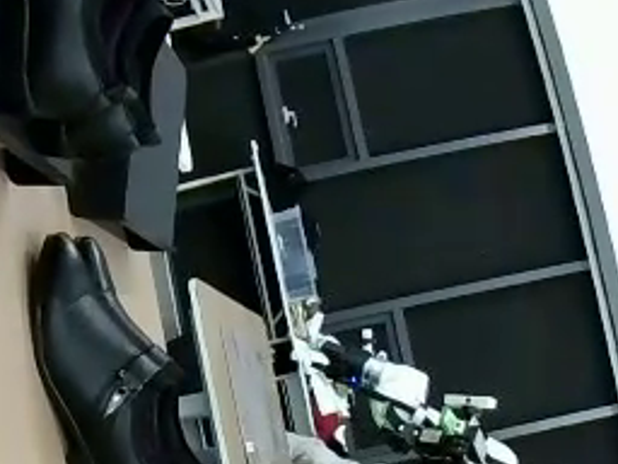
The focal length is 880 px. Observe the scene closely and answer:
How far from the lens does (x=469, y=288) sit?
5.12 m

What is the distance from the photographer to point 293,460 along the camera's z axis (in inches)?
124.40

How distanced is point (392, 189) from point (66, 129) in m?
4.75

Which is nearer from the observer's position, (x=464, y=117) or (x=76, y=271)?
(x=76, y=271)

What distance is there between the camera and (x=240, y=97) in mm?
5717

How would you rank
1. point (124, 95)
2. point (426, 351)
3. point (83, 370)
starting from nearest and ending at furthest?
point (124, 95) < point (83, 370) < point (426, 351)

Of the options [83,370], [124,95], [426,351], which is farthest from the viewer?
[426,351]

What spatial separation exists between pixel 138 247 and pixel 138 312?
87 millimetres

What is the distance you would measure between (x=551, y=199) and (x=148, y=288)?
14.217 feet

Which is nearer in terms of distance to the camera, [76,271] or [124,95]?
[124,95]

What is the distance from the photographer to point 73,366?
0.74 meters

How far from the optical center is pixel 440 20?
554.6 cm

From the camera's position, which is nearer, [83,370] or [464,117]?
[83,370]

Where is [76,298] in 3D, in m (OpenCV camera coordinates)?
(-0.210, 0.056, 0.768)

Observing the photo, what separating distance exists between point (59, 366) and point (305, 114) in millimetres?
4918

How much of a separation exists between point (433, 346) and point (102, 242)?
4.27 m

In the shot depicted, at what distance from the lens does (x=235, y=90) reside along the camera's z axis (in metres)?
5.73

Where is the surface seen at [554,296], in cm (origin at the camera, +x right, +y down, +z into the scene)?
(145.3, 36.0, 504.6)

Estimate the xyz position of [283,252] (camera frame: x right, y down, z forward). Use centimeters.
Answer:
(-15.7, 12.3, 538.0)

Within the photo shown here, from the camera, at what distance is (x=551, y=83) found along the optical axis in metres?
5.20

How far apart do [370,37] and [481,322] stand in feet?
6.47

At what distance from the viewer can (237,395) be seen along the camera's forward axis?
7.628ft

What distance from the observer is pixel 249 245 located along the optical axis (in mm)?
5383
